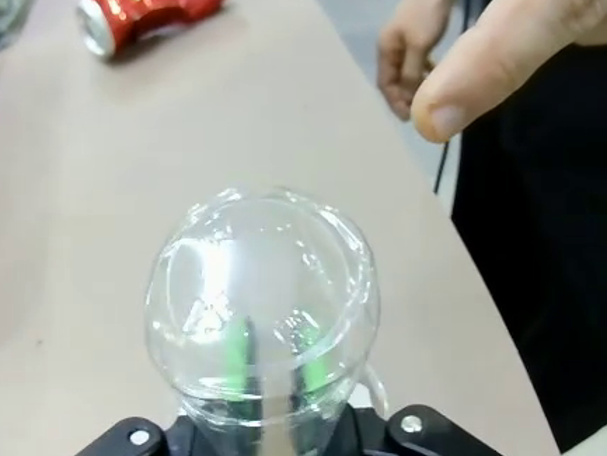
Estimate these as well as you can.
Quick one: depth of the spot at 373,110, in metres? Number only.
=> 0.311
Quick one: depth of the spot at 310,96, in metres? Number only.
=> 0.324
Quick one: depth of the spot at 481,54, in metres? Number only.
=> 0.113
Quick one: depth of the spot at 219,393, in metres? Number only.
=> 0.088
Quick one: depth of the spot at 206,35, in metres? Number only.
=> 0.390
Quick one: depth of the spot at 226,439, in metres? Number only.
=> 0.090
